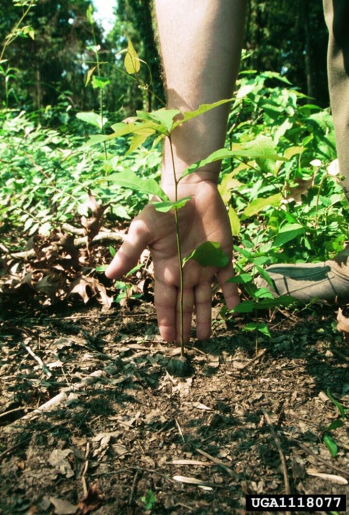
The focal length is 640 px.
1. Which is further into the scene, the wood chip at x=194, y=481 or the thin green stem at x=178, y=251?
Options: the thin green stem | the wood chip
the thin green stem
2. I need the length of the thin green stem at x=178, y=251.
Options: 20.8 in | 10.3 in
10.3 in
3. Whats the length of the wood chip at x=194, y=481
Options: 2.0 in | 1.0 in | 0.5 in
2.0 in
4. Compute the depth of the small stick at x=280, y=454 in camera coordinates.
Options: 7.6 in | 14.0 in | 25.7 in
25.7 in
5. what depth is the green leaf at x=240, y=150 at
Options: 11.9 in | 25.7 in
25.7 in
